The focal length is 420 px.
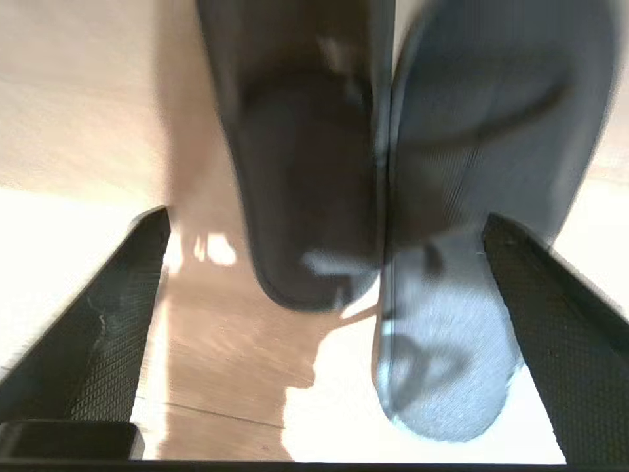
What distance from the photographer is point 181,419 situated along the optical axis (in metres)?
0.274

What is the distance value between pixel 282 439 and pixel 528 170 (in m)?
0.218

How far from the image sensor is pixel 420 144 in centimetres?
22.2

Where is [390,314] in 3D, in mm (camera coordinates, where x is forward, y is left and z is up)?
(244, -43, -45)

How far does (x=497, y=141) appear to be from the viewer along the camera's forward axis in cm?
21.9

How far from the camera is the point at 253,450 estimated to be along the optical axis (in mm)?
276

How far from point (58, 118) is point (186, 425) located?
20.6 cm

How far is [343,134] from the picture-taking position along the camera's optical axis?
220 mm

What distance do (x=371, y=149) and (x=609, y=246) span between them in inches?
5.66

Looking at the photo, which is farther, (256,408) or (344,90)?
(256,408)

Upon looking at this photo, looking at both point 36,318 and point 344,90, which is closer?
point 344,90

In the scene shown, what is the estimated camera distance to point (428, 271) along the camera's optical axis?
0.232m

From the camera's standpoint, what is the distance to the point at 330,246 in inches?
9.25

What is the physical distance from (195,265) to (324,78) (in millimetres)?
129

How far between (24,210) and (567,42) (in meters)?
0.313

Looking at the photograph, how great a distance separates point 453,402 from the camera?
0.246m

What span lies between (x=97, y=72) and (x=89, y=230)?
9.1cm

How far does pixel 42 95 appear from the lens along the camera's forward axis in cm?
23.4

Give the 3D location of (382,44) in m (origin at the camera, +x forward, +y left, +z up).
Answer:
(0.210, -0.033, 0.095)

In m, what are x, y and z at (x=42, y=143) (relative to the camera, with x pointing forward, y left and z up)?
(0.240, 0.160, 0.054)
